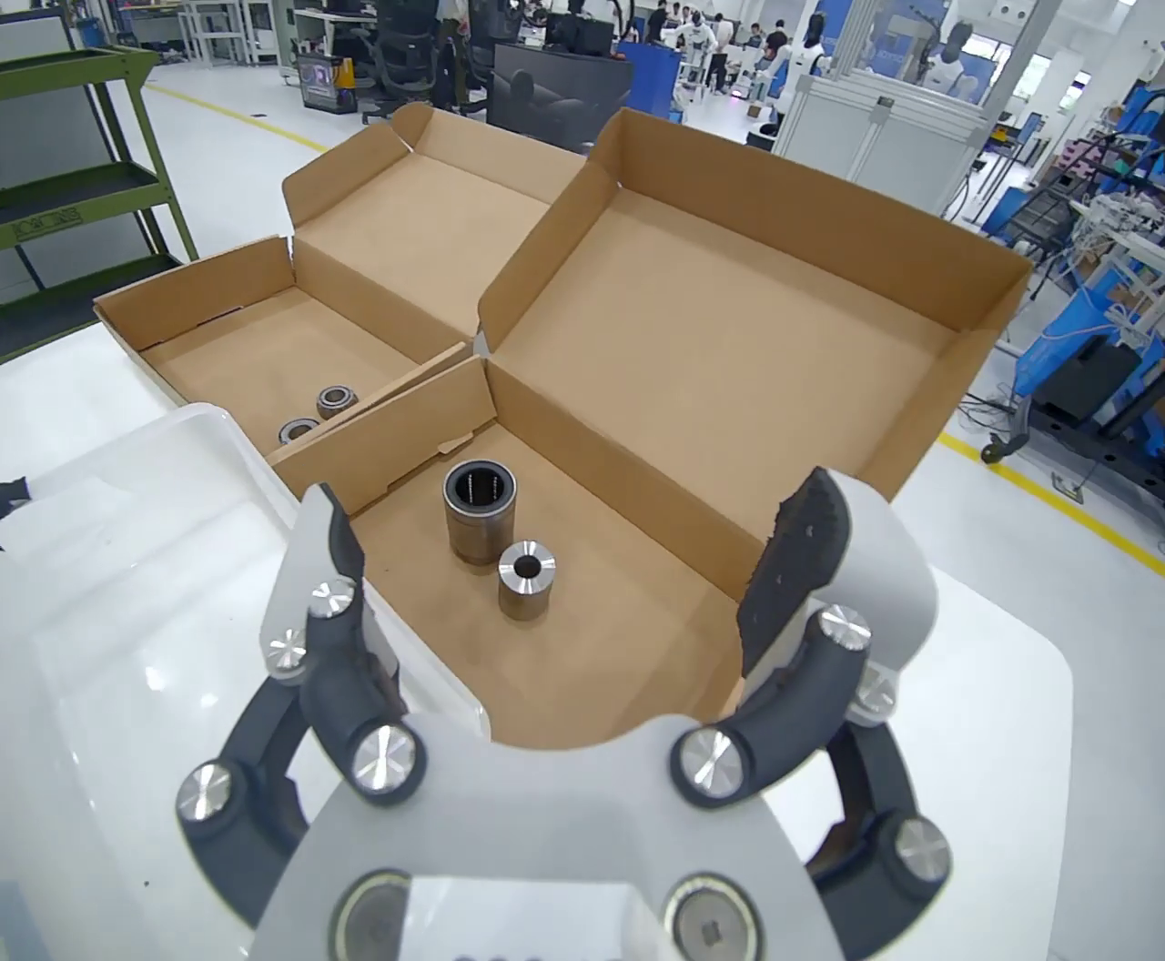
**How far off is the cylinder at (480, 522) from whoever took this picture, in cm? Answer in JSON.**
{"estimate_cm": 28.5}

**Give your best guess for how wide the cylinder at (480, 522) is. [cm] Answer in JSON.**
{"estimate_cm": 4.5}

